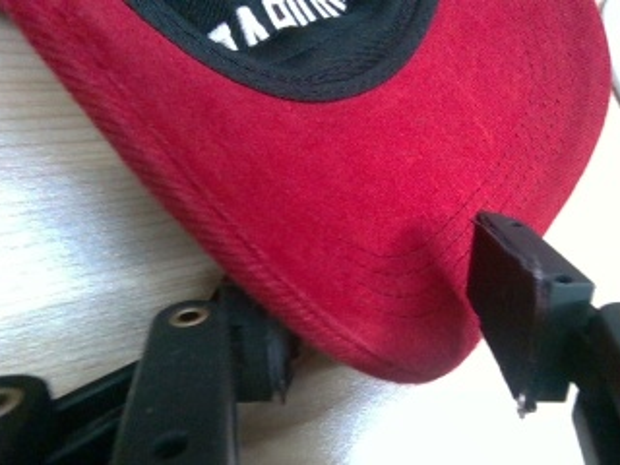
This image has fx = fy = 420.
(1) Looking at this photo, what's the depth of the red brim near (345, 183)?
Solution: About 10 cm from the camera.
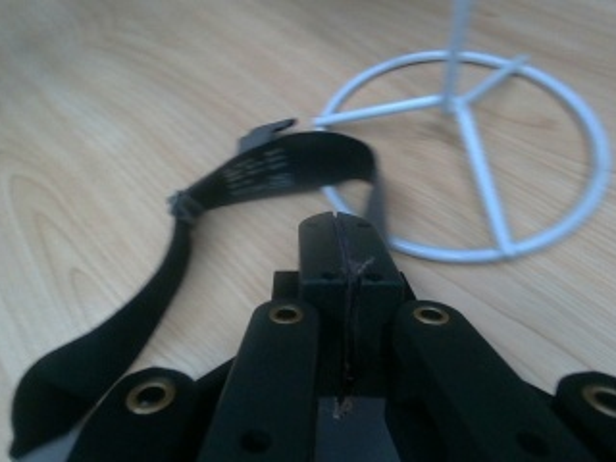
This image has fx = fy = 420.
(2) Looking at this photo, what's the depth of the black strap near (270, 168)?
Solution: About 21 cm from the camera.
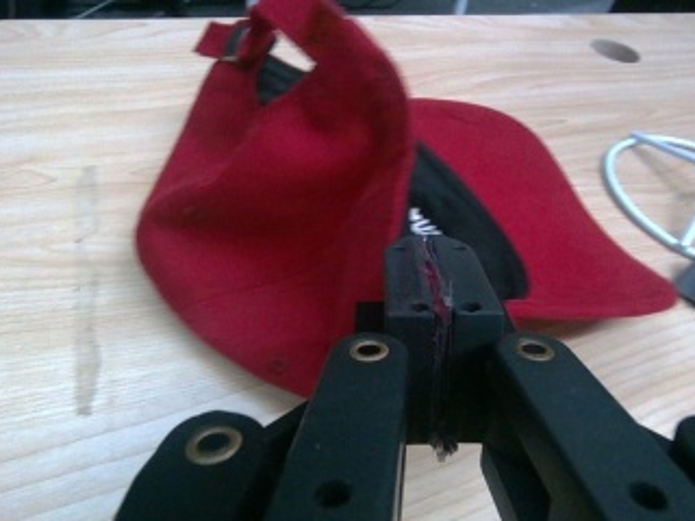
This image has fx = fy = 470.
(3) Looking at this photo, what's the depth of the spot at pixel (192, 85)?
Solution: About 34 cm from the camera.
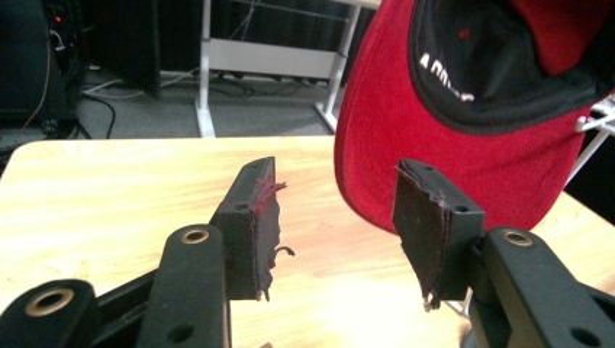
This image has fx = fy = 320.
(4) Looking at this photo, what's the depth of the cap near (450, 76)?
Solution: About 20 cm from the camera.
